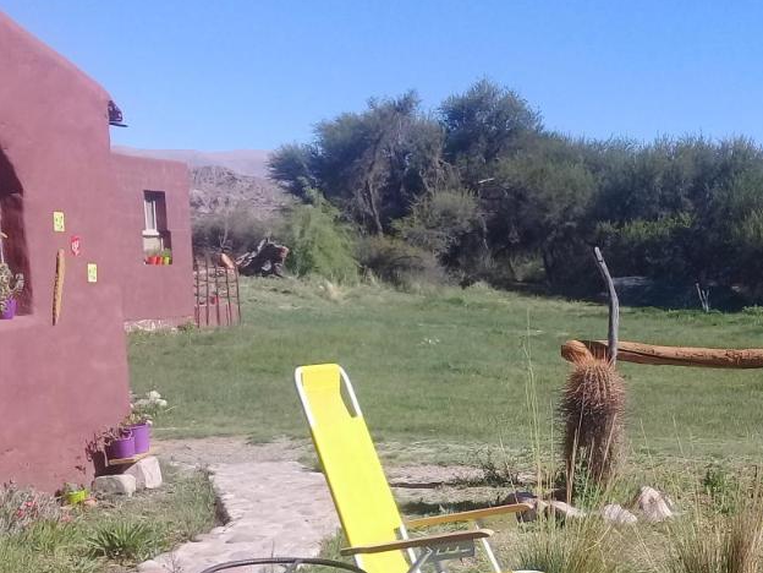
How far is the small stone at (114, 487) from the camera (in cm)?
865.6
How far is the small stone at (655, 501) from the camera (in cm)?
716.0
